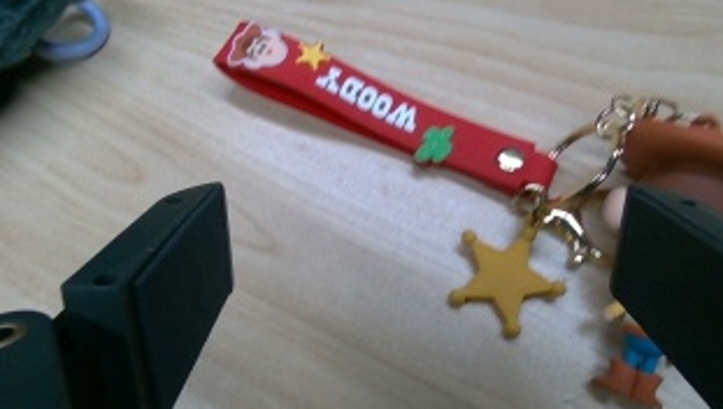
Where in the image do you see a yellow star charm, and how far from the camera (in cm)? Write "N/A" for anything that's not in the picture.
[510, 277], 13.4 cm

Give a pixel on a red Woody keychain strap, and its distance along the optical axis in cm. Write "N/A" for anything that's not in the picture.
[377, 110], 15.3 cm

